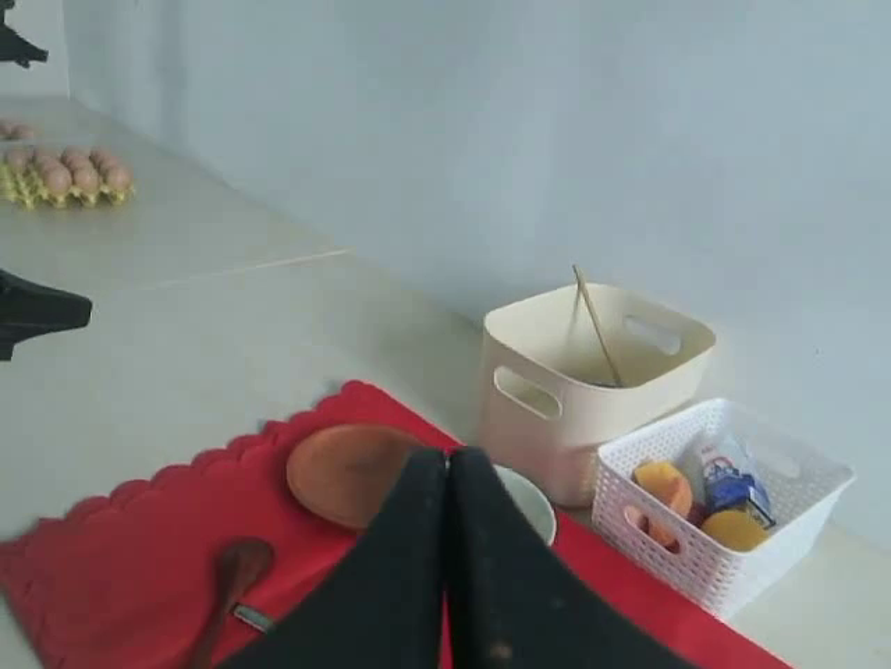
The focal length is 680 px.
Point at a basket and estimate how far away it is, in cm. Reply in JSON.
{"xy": [721, 579], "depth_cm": 53.5}
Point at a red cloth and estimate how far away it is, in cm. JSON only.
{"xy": [106, 586], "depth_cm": 52.0}
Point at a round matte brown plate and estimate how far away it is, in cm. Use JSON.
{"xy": [344, 467], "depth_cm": 66.9}
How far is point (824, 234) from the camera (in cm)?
65.6
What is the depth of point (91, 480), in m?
0.631
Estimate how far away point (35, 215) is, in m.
1.213
